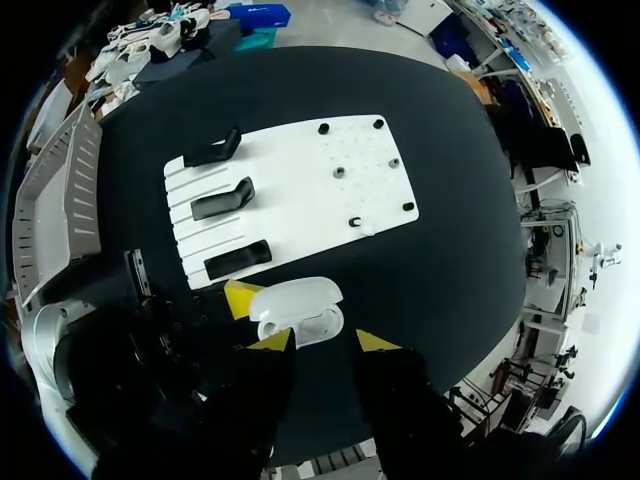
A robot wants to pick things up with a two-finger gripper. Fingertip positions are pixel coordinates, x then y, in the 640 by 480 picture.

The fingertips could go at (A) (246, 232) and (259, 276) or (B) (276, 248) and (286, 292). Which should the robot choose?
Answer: A

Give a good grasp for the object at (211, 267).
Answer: [[233, 239], [246, 278]]

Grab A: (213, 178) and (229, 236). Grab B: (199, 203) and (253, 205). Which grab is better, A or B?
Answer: A

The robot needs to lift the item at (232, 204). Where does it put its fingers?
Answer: [[220, 185], [230, 224]]

